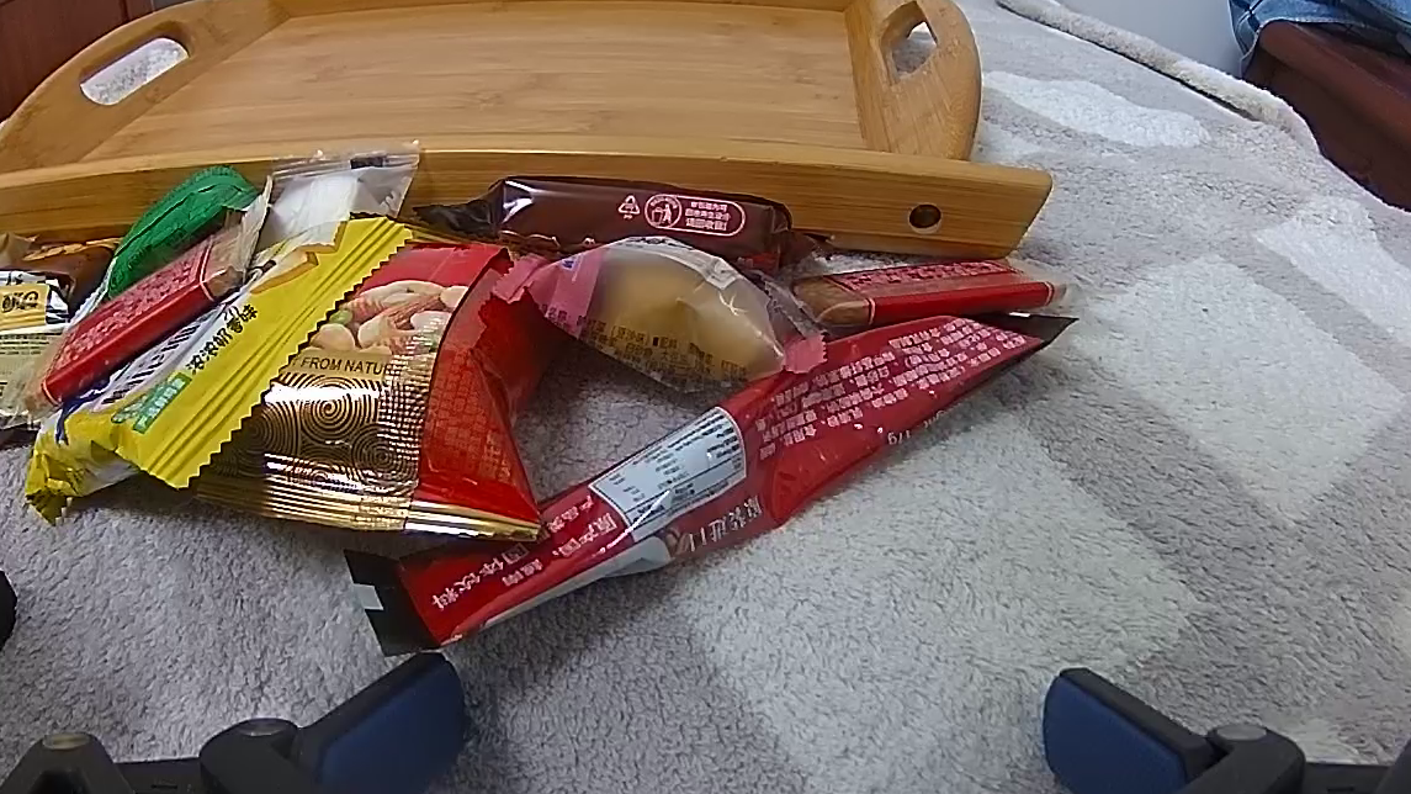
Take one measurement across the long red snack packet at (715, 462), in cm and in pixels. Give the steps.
True size ≈ 2.4 cm
Endpoints: (696, 419), (748, 536)
Size in the image = sqrt((748 - 696)^2 + (536 - 419)^2) = 128 px
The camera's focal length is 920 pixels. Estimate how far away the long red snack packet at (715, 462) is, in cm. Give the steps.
Depth = focal length * true size / size in the image = 920 * 2.4 / 128 = 17.2 cm
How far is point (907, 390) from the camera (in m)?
0.183
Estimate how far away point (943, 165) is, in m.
0.221
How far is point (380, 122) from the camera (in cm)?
28.3
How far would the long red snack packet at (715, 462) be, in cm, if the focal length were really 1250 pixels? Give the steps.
Depth = focal length * true size / size in the image = 1250 * 2.4 / 128 = 23.4 cm
